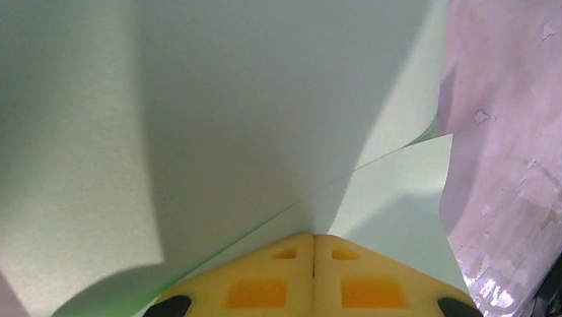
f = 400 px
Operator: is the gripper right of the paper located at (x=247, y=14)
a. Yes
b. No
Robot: a.
